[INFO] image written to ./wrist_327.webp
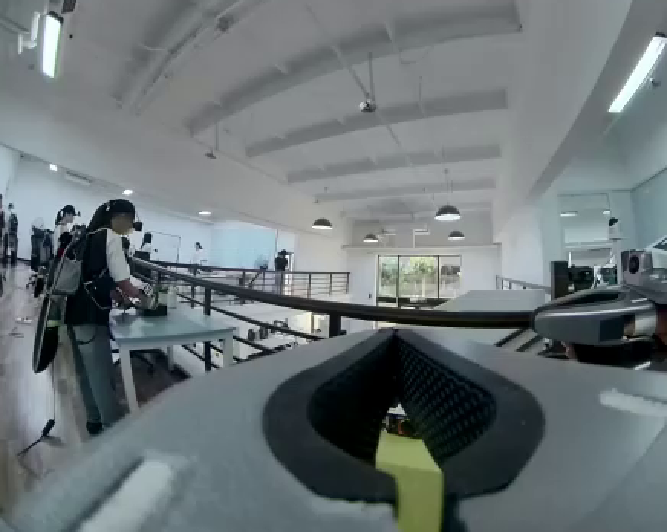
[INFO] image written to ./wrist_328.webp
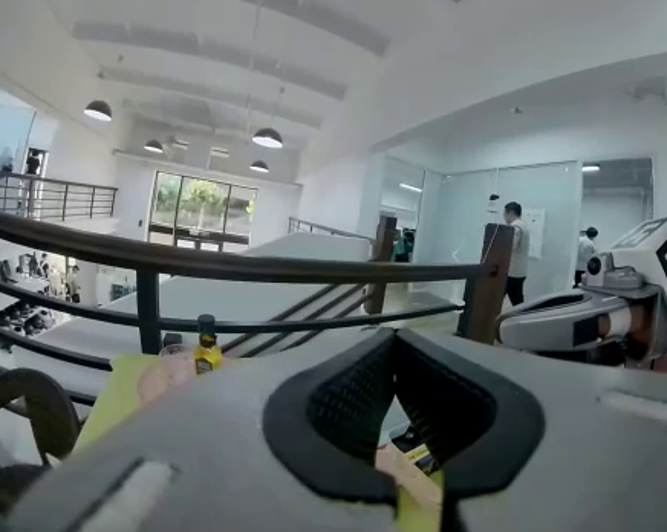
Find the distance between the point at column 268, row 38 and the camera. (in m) 2.65
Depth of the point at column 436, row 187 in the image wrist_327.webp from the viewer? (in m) 5.69
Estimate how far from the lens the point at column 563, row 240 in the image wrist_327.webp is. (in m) 2.41
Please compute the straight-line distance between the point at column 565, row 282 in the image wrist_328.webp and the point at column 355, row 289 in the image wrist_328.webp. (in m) 2.79
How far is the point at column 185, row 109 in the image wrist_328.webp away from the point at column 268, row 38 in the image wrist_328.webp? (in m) 3.82
